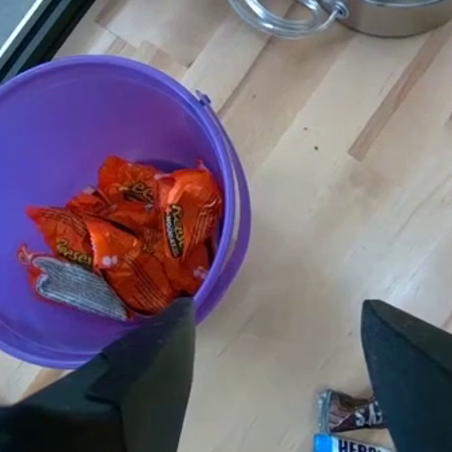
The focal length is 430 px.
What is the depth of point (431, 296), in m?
0.29
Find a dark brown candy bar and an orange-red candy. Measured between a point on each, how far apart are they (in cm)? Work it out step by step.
Dark brown candy bar: pixel (348, 412), depth ≈ 27.1 cm
Orange-red candy: pixel (59, 223), depth ≈ 26.2 cm
Difference in the image plane ≈ 21.3 cm
Depth difference = 27.1 − 26.2 = 0.9 cm
Distance = √(difference in the image plane² + depth difference²) = √(21.3² + 0.9²) = 21.3 cm
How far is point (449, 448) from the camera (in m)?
0.07
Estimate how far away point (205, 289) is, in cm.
18.6
